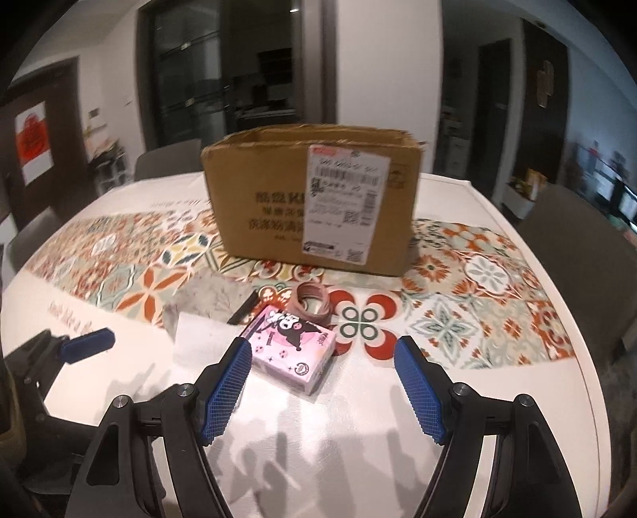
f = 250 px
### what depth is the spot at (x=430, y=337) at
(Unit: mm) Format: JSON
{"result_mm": 217}

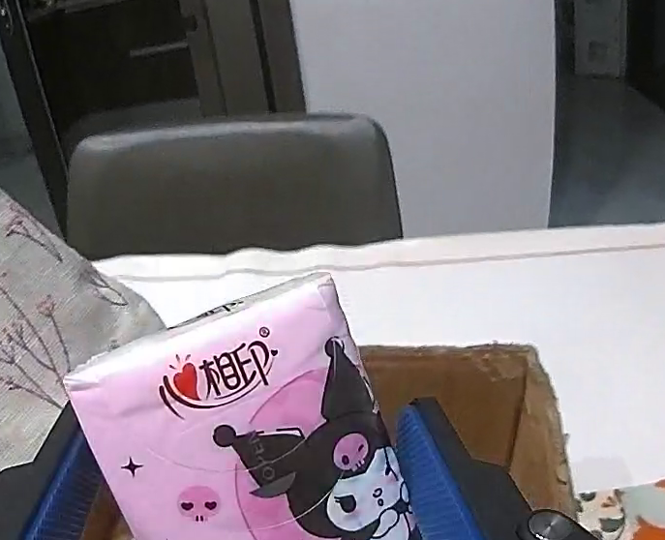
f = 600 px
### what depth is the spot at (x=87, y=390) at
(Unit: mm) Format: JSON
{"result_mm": 96}

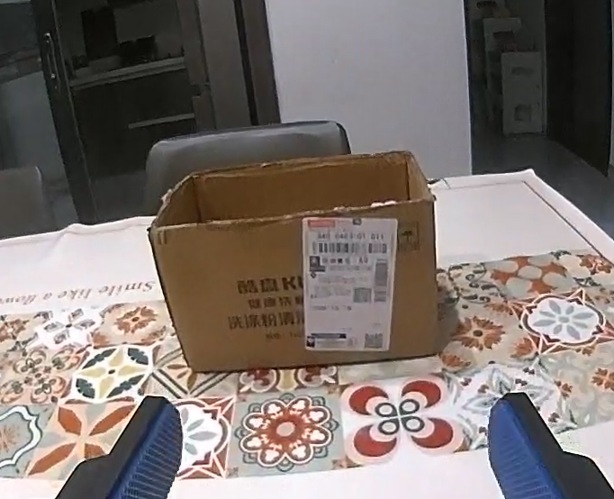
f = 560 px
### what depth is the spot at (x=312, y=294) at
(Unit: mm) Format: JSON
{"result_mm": 457}

